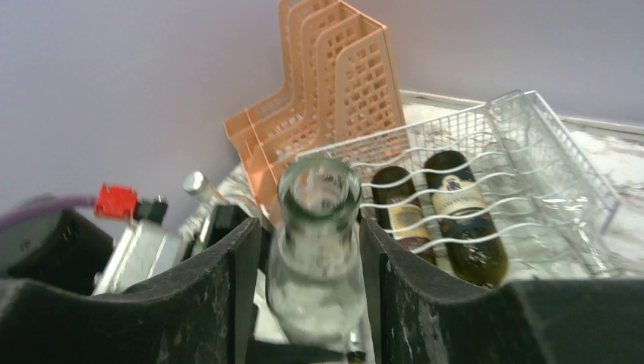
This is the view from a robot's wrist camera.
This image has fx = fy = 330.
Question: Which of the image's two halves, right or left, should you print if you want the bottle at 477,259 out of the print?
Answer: Left.

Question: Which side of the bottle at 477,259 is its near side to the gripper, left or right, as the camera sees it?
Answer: Left.

